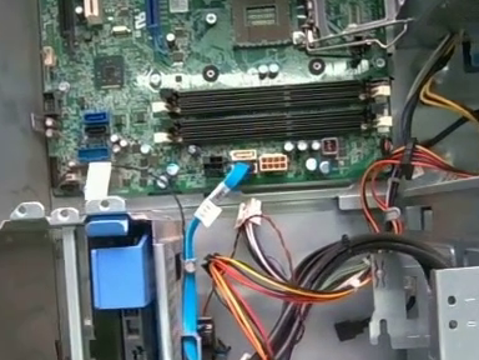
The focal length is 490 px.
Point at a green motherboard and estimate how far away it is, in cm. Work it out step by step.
Position in the image: (208, 44)
Opposite edges: (43, 57), (387, 57)
Apparent size = 387 - 43 = 344 px
Physical size ≈ 24.3 cm
Distance from the camera = focal length · physical size / apparent size = 490 · 24.3 / 344 = 34.6 cm
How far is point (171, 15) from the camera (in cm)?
35.0
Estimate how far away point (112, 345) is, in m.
0.216
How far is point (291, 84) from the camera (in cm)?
34.3
